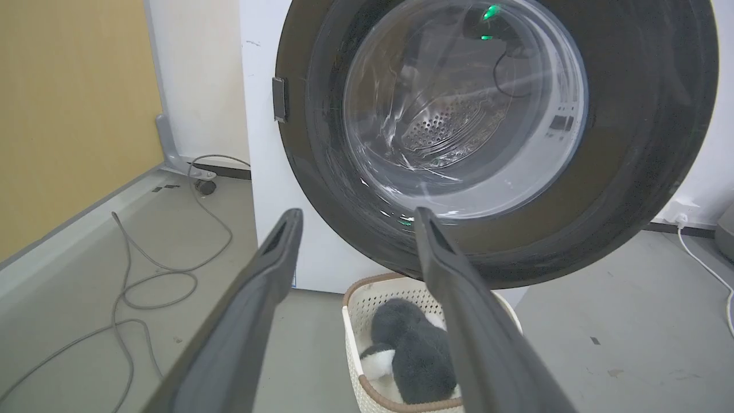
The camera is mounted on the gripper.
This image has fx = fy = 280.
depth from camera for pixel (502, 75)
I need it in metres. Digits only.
0.428
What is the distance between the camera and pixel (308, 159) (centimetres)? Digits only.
45.3
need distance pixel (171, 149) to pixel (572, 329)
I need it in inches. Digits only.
54.1
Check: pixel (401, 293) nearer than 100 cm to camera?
Yes
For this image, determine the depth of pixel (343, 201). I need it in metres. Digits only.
0.487
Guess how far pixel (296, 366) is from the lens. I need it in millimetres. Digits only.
545
